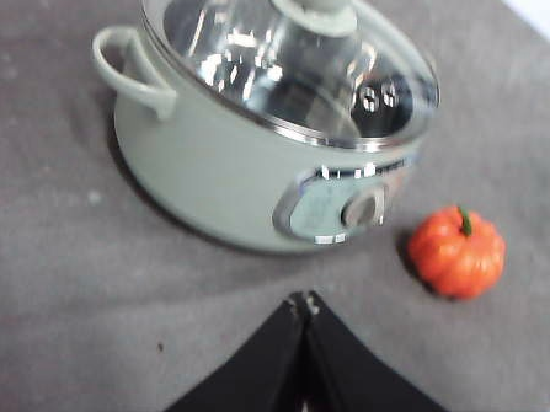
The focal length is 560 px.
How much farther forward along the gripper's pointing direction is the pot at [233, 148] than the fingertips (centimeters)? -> 23 centimeters from the fingertips.
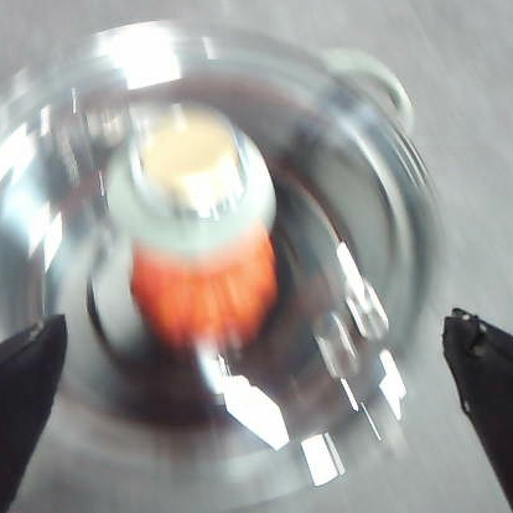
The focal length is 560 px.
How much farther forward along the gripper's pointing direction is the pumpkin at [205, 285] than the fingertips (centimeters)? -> 12 centimeters from the fingertips.
